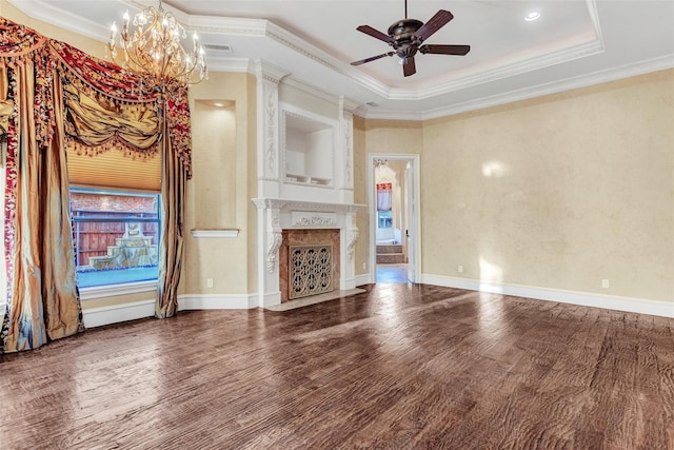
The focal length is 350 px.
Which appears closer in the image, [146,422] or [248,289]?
[146,422]

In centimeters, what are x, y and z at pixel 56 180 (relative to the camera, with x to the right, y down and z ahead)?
(-272, -43, 337)

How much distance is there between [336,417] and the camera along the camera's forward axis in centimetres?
206

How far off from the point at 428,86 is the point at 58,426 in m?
5.98

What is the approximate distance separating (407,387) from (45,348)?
3223mm

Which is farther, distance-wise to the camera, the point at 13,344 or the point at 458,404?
the point at 13,344

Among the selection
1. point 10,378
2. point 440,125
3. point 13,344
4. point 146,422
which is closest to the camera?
point 146,422

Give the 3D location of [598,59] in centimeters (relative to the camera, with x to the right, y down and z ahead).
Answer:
(332, -210, 443)

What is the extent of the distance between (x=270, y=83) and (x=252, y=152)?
967 millimetres

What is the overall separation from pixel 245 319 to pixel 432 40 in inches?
164

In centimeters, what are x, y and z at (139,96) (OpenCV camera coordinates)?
(-220, -143, 388)

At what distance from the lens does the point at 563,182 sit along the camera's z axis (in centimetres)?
512

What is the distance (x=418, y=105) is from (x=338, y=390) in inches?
206

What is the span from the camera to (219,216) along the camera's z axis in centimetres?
471

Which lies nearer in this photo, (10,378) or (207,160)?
(10,378)

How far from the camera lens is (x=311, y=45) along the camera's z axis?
4.34 metres

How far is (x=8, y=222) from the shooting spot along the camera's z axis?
3168 millimetres

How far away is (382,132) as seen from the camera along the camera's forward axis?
6594 mm

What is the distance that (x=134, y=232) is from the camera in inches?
167

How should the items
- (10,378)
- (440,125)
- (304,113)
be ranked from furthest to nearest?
1. (440,125)
2. (304,113)
3. (10,378)

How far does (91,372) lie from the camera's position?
2678mm

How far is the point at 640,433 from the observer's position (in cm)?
190

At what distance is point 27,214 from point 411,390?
3626 mm
